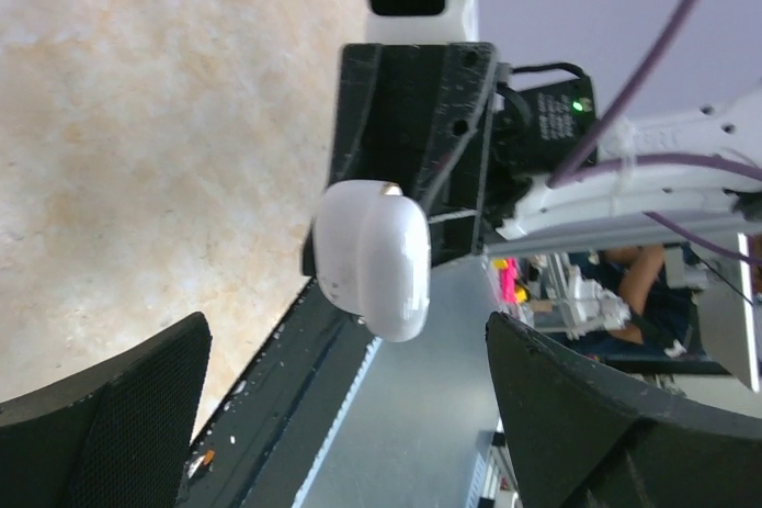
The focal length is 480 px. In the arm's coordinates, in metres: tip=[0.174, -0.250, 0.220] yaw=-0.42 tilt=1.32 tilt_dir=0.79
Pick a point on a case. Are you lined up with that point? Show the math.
Case: pixel (375, 258)
Where the gripper would land, going straight down: (51, 353)
Offset right in the picture ≈ 0.005 m
Offset up in the picture ≈ 0.022 m
Picture right, in the arm's axes = (cos(yaw), sin(yaw)) = (cos(-0.42), sin(-0.42)) = (0.913, -0.408)
Picture up, in the arm's axes = (-sin(yaw), cos(yaw)) = (0.408, 0.913)
Move = offset right * picture right + offset up * picture up = 0.005 * (0.913, -0.408) + 0.022 * (0.408, 0.913) = (0.014, 0.018) m
New position = tip + move = (0.174, -0.250) + (0.014, 0.018) = (0.188, -0.232) m
Length of the move = sqrt(0.014^2 + 0.018^2) = 0.023 m
Lined up (within 0.02 m)? 0.023 >= 0.02, so no
